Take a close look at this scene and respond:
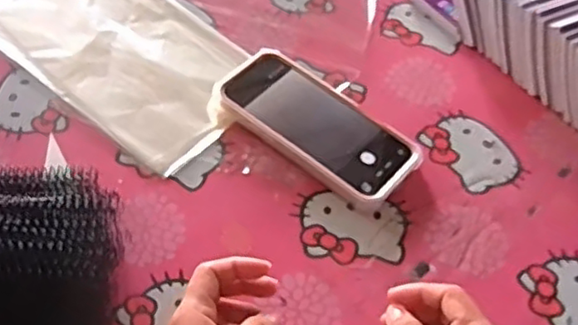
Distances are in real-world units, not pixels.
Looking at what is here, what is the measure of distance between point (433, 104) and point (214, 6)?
0.231m

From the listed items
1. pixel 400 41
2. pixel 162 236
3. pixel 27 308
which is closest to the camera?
pixel 27 308

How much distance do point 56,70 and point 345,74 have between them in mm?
271

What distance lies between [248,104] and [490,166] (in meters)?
0.215

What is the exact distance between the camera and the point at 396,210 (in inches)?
21.90

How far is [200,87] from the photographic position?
59.0cm

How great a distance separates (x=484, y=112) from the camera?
25.66 inches

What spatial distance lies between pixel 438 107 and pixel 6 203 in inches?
15.95

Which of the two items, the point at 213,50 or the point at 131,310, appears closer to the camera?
the point at 131,310

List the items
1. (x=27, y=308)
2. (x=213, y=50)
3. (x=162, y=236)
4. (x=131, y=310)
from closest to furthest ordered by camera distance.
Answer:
(x=27, y=308)
(x=131, y=310)
(x=162, y=236)
(x=213, y=50)

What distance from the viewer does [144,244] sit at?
477mm

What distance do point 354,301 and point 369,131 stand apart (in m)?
0.160

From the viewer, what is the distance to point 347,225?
0.533 m

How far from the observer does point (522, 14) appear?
664 mm

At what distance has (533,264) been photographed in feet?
1.811

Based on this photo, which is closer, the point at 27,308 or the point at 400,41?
the point at 27,308

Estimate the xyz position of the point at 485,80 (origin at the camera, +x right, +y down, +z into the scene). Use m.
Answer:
(0.179, -0.076, 0.680)

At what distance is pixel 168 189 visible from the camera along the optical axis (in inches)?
20.24

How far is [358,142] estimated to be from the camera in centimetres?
57.7

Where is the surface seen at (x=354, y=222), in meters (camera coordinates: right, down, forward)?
(0.049, 0.049, 0.536)

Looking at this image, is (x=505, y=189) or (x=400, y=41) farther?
(x=400, y=41)

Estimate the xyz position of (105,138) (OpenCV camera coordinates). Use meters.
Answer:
(-0.155, -0.021, 0.529)

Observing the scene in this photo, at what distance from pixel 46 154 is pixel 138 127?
0.270 feet
